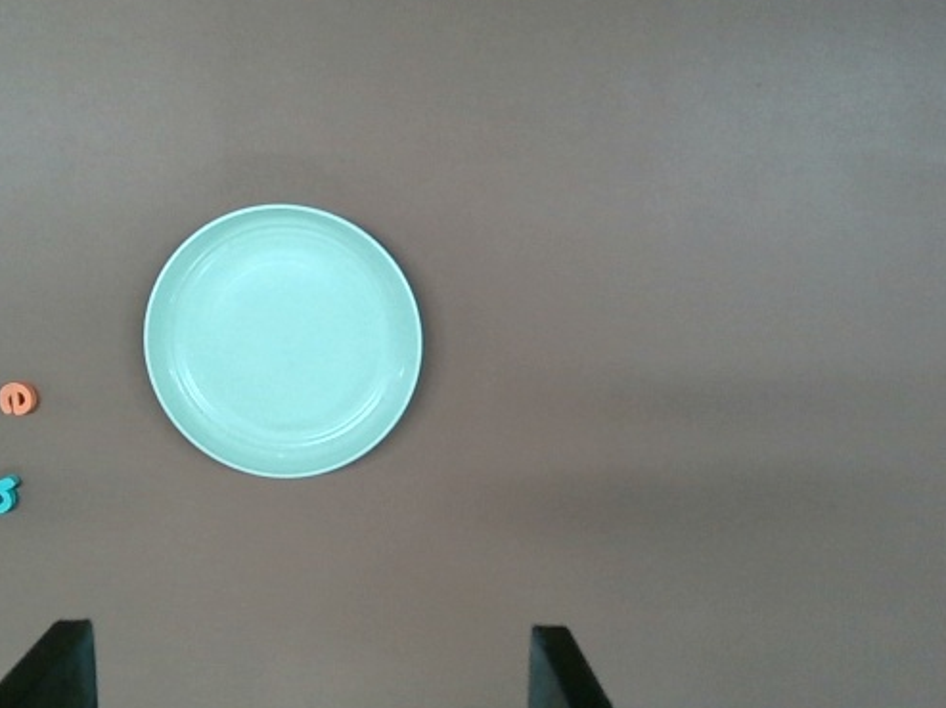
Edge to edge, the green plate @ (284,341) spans 19.9 centimeters.
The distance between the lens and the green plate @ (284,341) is 54.9 centimeters.
